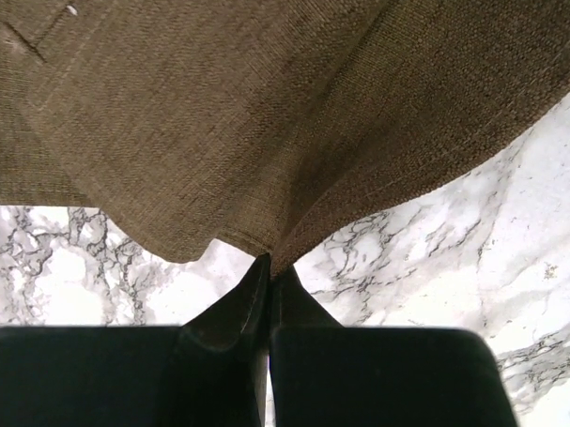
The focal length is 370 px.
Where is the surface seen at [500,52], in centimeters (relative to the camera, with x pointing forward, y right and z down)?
(9.7, 5.8, -4.3)

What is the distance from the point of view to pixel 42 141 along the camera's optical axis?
0.451 ft

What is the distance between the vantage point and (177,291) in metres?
0.23

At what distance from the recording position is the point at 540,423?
244 millimetres

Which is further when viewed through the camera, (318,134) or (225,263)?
(225,263)

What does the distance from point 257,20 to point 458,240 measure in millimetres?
129

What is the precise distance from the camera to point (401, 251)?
179mm

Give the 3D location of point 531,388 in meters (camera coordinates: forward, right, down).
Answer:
(0.223, 0.154, 0.109)

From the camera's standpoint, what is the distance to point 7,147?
0.460ft

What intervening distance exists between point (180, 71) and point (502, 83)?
0.10 meters

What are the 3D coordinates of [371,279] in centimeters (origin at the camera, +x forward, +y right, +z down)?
(19.4, 4.6, 3.5)

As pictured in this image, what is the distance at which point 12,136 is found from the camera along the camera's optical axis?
0.14 metres

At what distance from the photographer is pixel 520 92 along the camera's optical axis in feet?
0.30

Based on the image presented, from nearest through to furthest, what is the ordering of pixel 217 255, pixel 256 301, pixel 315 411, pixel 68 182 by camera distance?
pixel 315 411
pixel 256 301
pixel 68 182
pixel 217 255

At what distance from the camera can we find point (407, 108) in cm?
11.6

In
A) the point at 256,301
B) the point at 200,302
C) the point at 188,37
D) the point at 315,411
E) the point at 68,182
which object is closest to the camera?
the point at 315,411

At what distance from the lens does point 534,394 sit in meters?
0.23

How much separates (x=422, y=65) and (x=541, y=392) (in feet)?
0.74

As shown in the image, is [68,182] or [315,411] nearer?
[315,411]

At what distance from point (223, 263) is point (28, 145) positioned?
4.19 inches

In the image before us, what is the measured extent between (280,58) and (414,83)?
0.04m

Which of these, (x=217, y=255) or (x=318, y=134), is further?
(x=217, y=255)

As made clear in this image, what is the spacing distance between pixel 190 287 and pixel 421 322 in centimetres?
13.8
